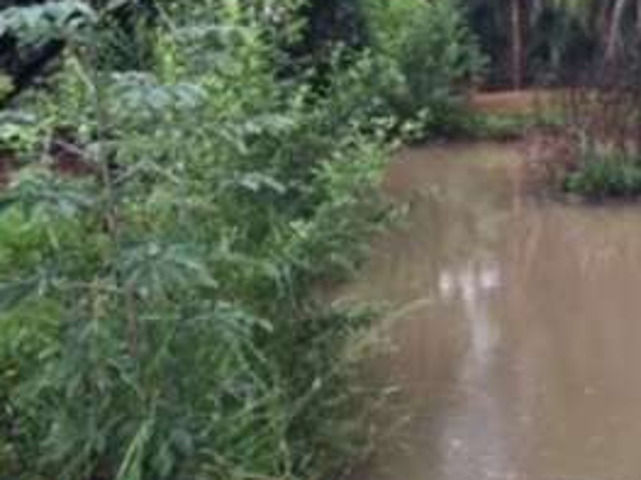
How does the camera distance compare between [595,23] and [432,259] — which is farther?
[595,23]

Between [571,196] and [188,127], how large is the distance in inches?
307

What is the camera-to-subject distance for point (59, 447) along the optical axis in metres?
3.15

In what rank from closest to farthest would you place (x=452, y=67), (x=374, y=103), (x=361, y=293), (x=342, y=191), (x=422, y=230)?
(x=342, y=191) < (x=374, y=103) < (x=361, y=293) < (x=422, y=230) < (x=452, y=67)

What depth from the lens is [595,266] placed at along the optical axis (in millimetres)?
8083

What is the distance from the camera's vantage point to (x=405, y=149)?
50.4 ft

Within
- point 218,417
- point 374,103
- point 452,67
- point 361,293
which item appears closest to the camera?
point 218,417

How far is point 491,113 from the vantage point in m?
16.1

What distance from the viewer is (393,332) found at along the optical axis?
6.59 m

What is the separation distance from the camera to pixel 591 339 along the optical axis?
6330 millimetres

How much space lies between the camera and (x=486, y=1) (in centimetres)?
2097

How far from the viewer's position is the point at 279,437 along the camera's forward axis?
3652 millimetres

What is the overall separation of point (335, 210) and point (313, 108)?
0.88 metres

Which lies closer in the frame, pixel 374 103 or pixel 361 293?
pixel 374 103

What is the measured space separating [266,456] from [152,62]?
147 centimetres

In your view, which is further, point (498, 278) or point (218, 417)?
point (498, 278)

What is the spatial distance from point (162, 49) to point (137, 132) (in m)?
0.45

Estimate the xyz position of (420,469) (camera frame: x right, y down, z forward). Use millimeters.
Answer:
(434, 968, 4656)

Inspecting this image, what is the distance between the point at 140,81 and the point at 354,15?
581 centimetres

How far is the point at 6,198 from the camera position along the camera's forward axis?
9.28ft

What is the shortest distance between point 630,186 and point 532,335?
13.7 ft

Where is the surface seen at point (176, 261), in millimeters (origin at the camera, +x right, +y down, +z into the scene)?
(-369, 52, 2920)

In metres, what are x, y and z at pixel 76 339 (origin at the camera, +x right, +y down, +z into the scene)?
(-0.64, 0.26, 3.05)
